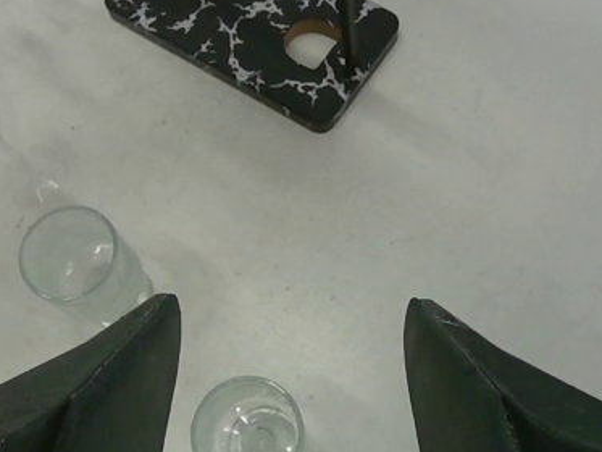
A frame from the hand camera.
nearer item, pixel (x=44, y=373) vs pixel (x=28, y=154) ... pixel (x=44, y=373)
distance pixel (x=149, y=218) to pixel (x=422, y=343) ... 0.451 m
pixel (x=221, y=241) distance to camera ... 0.541 m
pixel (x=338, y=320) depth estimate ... 0.512 m
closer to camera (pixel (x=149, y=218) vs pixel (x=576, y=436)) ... pixel (x=576, y=436)
